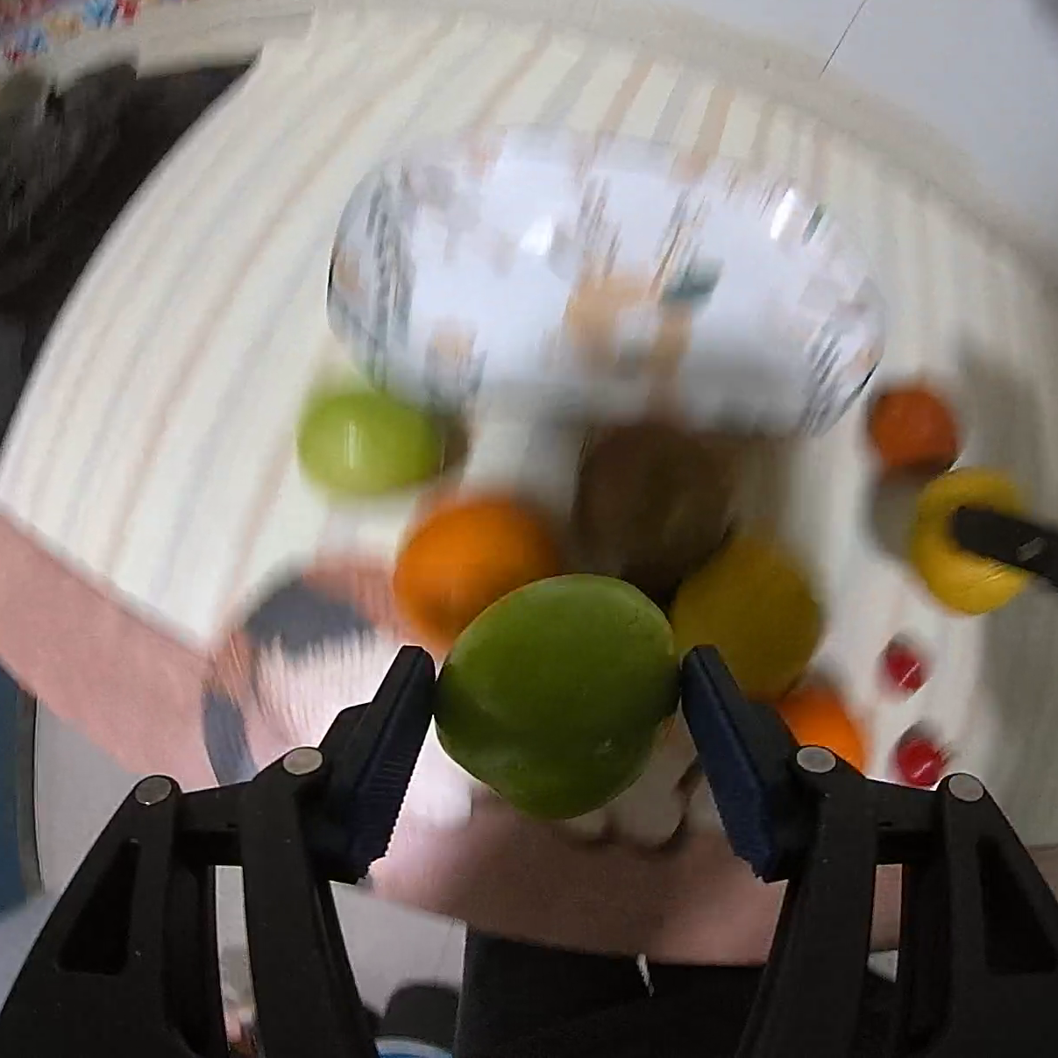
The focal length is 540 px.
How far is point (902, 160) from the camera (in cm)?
29.5
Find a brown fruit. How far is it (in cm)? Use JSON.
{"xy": [653, 496], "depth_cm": 18.6}
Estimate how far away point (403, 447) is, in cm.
19.5
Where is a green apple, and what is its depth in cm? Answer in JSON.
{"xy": [556, 693], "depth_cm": 9.2}
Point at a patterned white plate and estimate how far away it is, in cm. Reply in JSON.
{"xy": [603, 287], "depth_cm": 25.2}
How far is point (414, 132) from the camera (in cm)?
27.0
